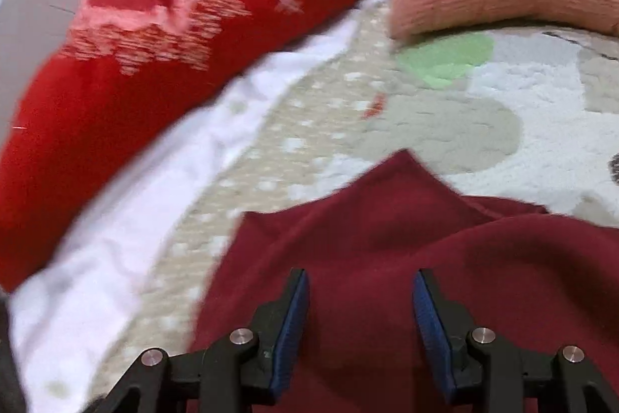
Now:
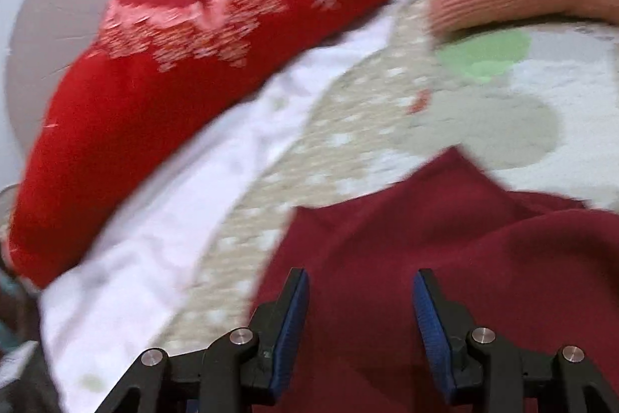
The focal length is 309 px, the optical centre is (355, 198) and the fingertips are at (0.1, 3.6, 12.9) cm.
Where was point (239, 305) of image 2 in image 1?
[189, 311]
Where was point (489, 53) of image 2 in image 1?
[451, 57]
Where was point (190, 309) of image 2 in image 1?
[145, 314]
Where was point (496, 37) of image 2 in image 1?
[459, 40]
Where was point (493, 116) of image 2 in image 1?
[451, 120]
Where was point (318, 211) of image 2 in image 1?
[267, 217]
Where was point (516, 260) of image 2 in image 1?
[472, 266]
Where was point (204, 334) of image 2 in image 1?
[158, 339]
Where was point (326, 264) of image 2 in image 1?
[268, 271]
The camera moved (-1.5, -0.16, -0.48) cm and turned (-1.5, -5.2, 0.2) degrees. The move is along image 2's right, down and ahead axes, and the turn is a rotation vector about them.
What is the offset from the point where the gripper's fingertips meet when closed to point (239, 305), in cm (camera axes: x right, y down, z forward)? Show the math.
In image 1: (189, 311)
Lens distortion: too large to triangulate
Depth ≈ 19.4 cm
Right of the camera ≈ -8.0 cm
Down from the camera ≈ 7.4 cm
From the fingertips = (right, down, depth) - fingertips = (-8.0, 7.4, 19.4) - (0.1, 3.6, 12.9) = (-8.1, 3.8, 6.5) cm
Between the fingers? no
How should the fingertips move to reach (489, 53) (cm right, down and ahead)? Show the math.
In image 1: (451, 57)
Lens distortion: too large to triangulate
Depth ≈ 24.7 cm
Right of the camera ≈ 12.6 cm
Down from the camera ≈ -13.6 cm
From the fingertips = (right, down, depth) - fingertips = (12.6, -13.6, 24.7) - (0.1, 3.6, 12.9) = (12.5, -17.2, 11.8) cm
Between the fingers? no
